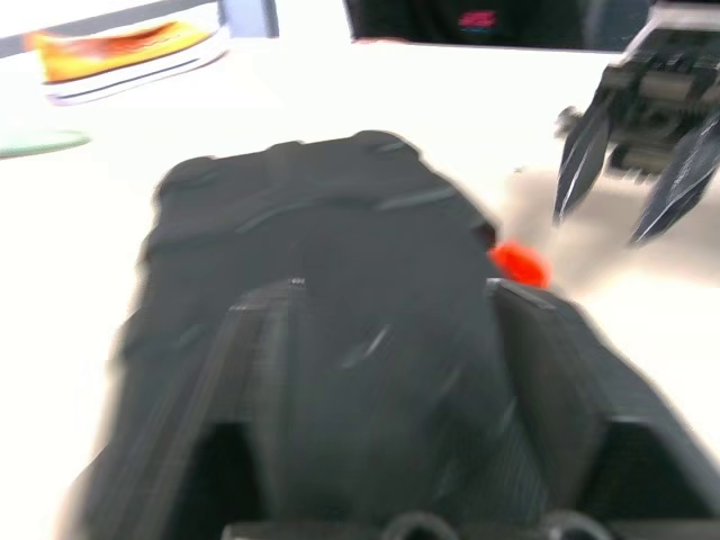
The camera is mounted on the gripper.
Question: In terms of distance to the camera, which is greater: pixel column 152, row 331 or pixel column 578, row 356? Answer in a sentence.
Answer: I'd go with pixel column 152, row 331.

Question: Could you tell me how far apart pixel column 267, row 234 and pixel column 110, row 366 really are? Tell me briefly.
Answer: Around 0.086 meters.

Question: I'm trying to figure out if pixel column 168, row 251 or pixel column 259, row 325 is closer to the camera. Which? Tell me briefly.
Answer: Closer: pixel column 259, row 325

